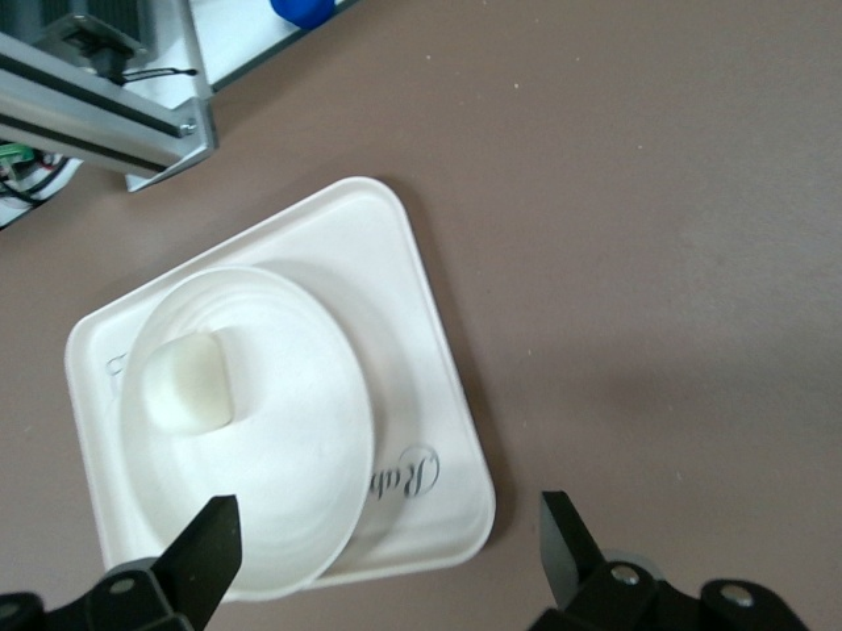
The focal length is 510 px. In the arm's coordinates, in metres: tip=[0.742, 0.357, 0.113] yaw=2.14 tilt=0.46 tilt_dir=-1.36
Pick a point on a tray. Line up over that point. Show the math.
Tray: pixel (344, 243)
Spot straight below the gripper: (495, 435)
Gap right in the image ≈ -0.089 m
Gap up in the image ≈ 0.110 m
Image right, in the arm's axes = (cos(yaw), sin(yaw)) = (cos(2.14), sin(2.14)) = (-0.539, 0.842)
Image up, in the arm's axes = (-sin(yaw), cos(yaw)) = (-0.842, -0.539)
Move = gap right · image right + gap up · image up = -0.089 · (-0.539, 0.842) + 0.110 · (-0.842, -0.539) = (-0.045, -0.134) m
Target = tip + move = (0.742, 0.357) + (-0.045, -0.134) = (0.697, 0.223) m
Length of the move = √((-0.045)² + (-0.134)²) = 0.141 m
Already lined up (within 0.02 m)? 0.141 ≥ 0.02, so no
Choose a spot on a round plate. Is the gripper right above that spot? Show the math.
Round plate: pixel (294, 454)
Spot straight below the gripper: (495, 435)
Gap right in the image ≈ -0.130 m
Gap up in the image ≈ -0.020 m
Image right, in the arm's axes = (cos(yaw), sin(yaw)) = (cos(2.14), sin(2.14)) = (-0.539, 0.842)
Image up, in the arm's axes = (-sin(yaw), cos(yaw)) = (-0.842, -0.539)
Move = gap right · image right + gap up · image up = -0.130 · (-0.539, 0.842) + (-0.020) · (-0.842, -0.539) = (0.087, -0.099) m
Target = tip + move = (0.742, 0.357) + (0.087, -0.099) = (0.829, 0.258) m
Length of the move = √(0.087² + (-0.099)²) = 0.132 m
Lined up (within 0.02 m)? 0.132 ≥ 0.02, so no
